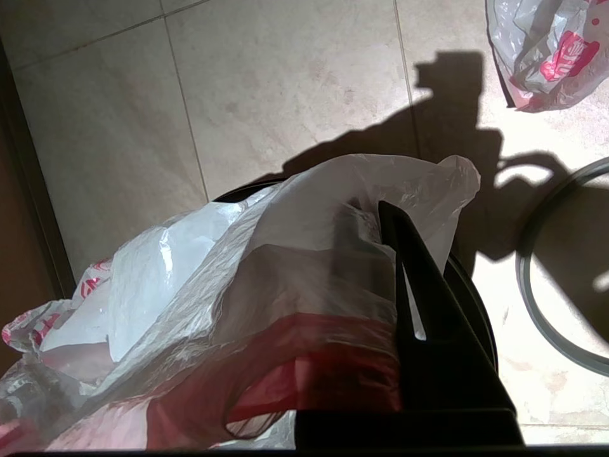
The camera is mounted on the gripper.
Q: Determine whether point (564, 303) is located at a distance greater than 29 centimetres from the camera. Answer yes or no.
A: yes
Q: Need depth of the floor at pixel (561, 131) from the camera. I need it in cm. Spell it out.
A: forty-two centimetres
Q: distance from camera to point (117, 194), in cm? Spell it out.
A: sixty-six centimetres
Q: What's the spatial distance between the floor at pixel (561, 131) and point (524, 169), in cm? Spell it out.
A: five centimetres
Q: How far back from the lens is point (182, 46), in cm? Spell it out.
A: fifty-seven centimetres
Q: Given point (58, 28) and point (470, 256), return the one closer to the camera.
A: point (470, 256)
